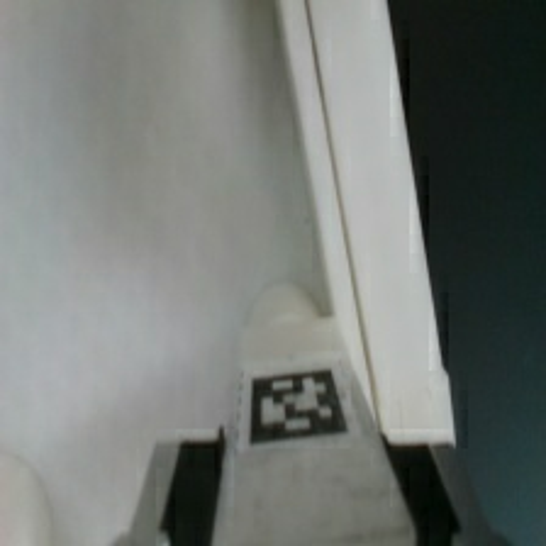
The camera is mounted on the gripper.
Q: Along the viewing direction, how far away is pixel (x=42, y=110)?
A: 5.4 inches
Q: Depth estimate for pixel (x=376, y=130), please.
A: 4.4 inches
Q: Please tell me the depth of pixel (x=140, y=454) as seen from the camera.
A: 6.0 inches
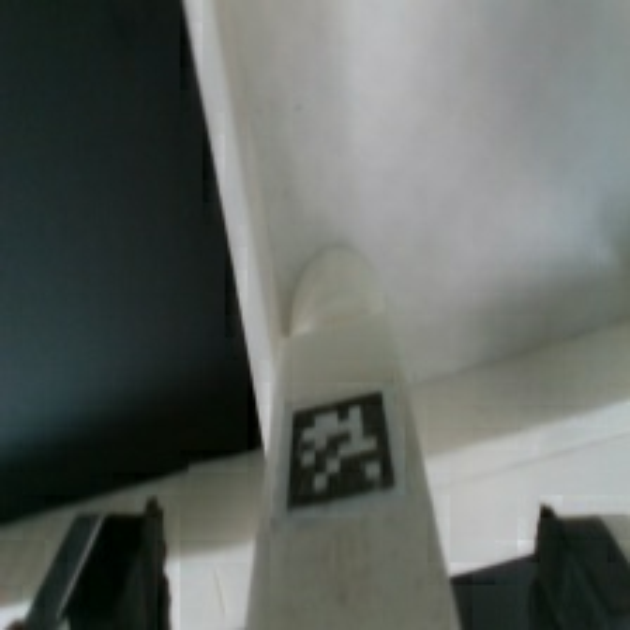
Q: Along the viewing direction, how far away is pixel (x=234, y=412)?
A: 6.4 inches
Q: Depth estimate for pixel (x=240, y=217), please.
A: 4.6 inches
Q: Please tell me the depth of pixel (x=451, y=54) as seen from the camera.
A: 5.3 inches
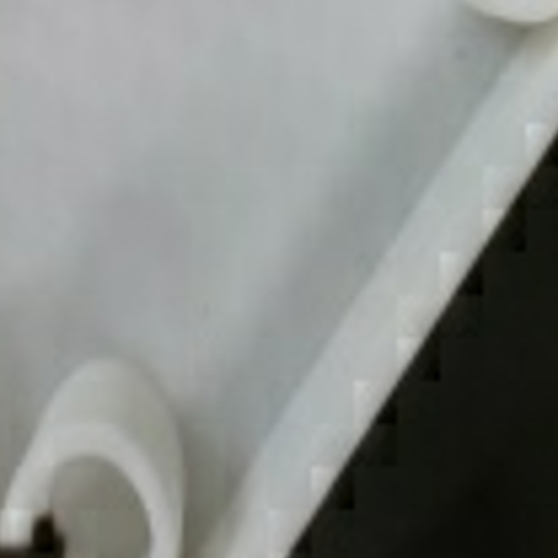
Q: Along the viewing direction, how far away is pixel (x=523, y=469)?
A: 7.8 inches
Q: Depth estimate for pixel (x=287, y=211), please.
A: 7.5 inches
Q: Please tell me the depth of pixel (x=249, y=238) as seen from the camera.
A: 7.5 inches
